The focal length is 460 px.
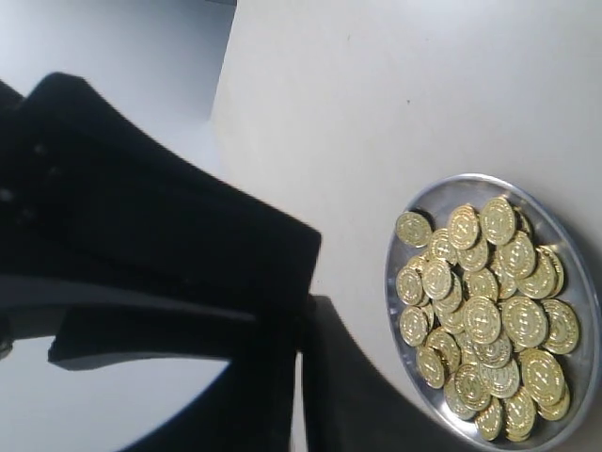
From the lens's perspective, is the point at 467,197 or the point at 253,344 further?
the point at 467,197

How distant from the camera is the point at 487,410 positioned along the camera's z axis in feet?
1.134

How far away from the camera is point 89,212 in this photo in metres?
0.088

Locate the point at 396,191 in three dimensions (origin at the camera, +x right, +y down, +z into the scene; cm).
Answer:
(9.6, -1.3, 45.6)

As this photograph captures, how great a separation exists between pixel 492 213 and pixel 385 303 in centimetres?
17.2

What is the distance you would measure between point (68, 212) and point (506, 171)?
31.9cm

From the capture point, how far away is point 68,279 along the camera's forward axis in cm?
8.9

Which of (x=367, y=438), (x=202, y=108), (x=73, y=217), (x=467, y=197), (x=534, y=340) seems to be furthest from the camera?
(x=202, y=108)

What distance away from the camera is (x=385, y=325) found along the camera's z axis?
47.7 cm

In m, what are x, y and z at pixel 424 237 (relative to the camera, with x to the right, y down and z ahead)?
(0.112, 0.029, 0.412)

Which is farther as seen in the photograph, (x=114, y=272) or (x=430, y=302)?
(x=430, y=302)

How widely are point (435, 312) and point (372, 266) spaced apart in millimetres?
104

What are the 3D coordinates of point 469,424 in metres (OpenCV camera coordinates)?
(0.132, 0.169, 0.361)

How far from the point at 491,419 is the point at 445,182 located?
17.9 centimetres

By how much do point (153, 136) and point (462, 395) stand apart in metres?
0.791

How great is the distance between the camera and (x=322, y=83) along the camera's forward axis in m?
0.592

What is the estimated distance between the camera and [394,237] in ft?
1.435

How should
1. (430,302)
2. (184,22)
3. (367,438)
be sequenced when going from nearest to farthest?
1. (367,438)
2. (430,302)
3. (184,22)

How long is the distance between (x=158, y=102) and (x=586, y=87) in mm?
901

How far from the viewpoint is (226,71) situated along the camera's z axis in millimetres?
965

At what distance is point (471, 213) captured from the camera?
1.190 feet

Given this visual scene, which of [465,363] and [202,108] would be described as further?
[202,108]

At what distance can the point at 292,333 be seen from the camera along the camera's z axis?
0.094 meters
